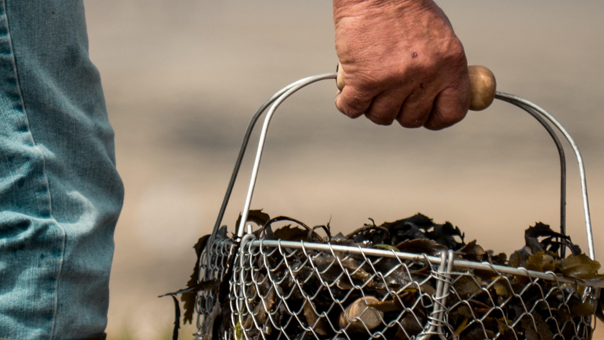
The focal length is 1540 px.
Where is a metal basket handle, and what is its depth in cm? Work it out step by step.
Location: (332, 75)
Edges: (240, 149), (579, 152)
Apparent size = √((579 − 240)² + (152 − 149)²) = 339 px
Physical size ≈ 27.7 cm
Distance = focal length × physical size / apparent size = 1540 × 27.7 / 339 = 125.8 cm
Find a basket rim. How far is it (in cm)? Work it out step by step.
Location: (406, 256)
Edges: (214, 240), (592, 285)
Apparent size = √((592 − 214)² + (285 − 240)²) = 381 px
Physical size ≈ 27.0 cm
Distance = focal length × physical size / apparent size = 1540 × 27.0 / 381 = 109.1 cm
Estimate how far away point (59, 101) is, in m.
1.096
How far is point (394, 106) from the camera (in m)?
1.141
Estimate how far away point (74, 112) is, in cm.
110.5
